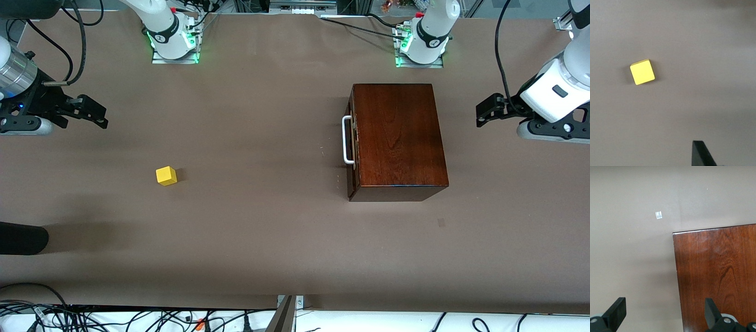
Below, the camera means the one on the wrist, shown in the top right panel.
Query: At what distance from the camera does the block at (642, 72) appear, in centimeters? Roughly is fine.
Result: 53 centimeters
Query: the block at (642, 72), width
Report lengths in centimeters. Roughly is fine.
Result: 5 centimeters
